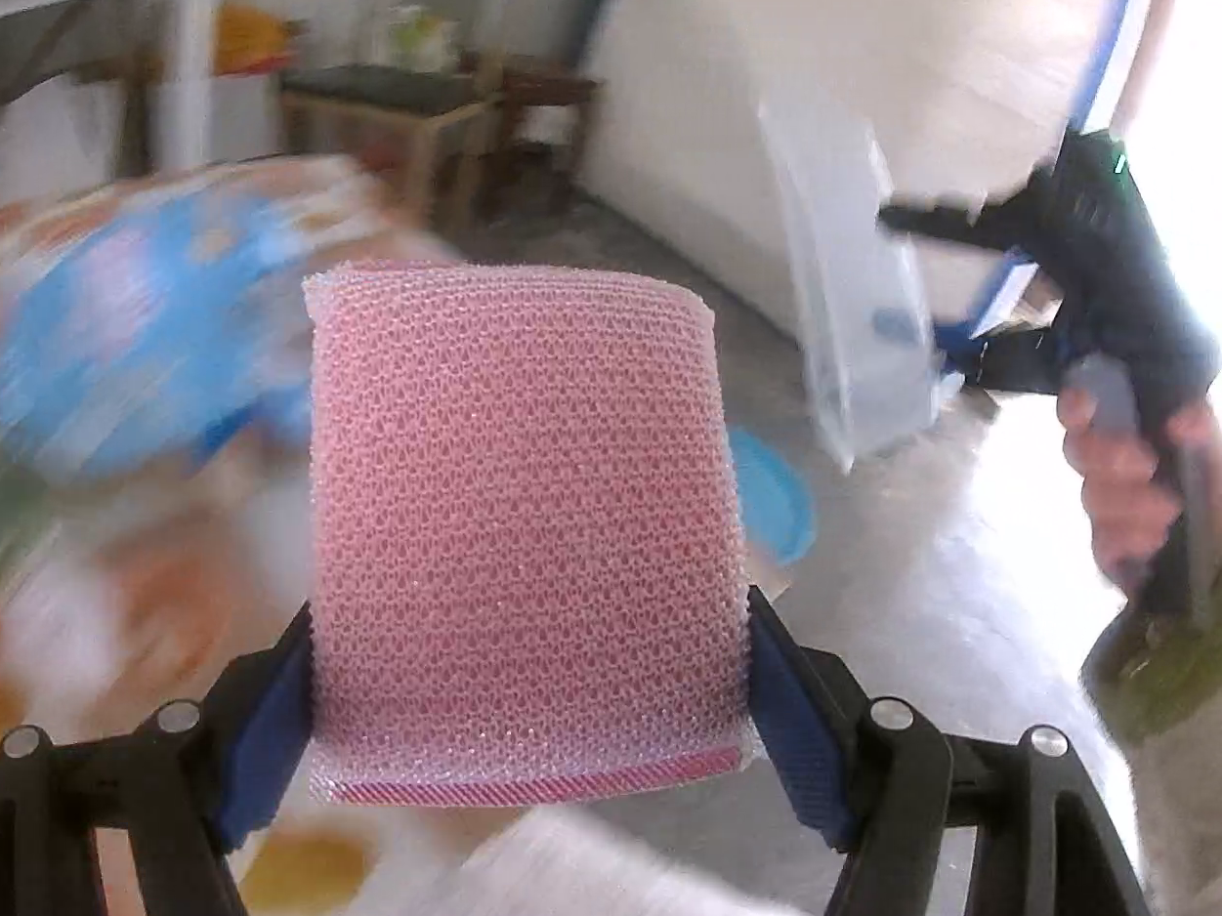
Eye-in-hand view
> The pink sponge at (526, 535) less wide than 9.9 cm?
Yep.
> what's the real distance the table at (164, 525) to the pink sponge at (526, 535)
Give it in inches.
Approximately 7.7 in.
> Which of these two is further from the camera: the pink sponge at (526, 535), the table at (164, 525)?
The table.
